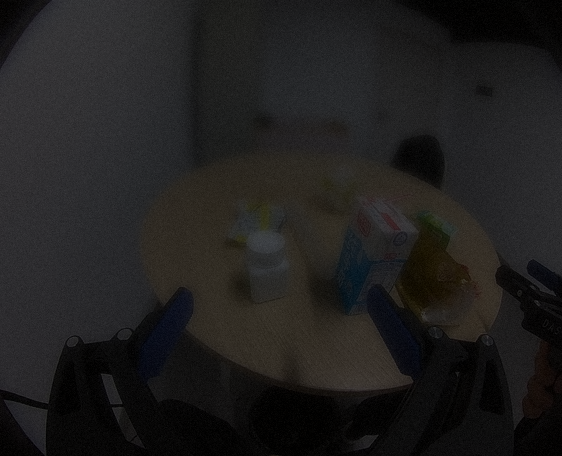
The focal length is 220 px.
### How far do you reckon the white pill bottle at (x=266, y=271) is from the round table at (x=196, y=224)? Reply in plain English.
Around 199 millimetres, point to point.

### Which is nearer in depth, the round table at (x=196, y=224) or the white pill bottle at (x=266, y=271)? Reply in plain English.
The white pill bottle is in front.

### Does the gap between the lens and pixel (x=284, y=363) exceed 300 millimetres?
No

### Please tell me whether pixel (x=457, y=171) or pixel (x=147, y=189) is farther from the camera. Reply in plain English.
Looks like pixel (x=457, y=171).

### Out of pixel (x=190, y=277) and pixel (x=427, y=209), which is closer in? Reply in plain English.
Pixel (x=190, y=277) is closer to the camera.

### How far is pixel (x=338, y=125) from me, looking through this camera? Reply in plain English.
1782 millimetres.

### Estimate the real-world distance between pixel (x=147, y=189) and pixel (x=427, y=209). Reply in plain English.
roughly 1074 millimetres

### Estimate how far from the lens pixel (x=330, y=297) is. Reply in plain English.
229 millimetres or so.

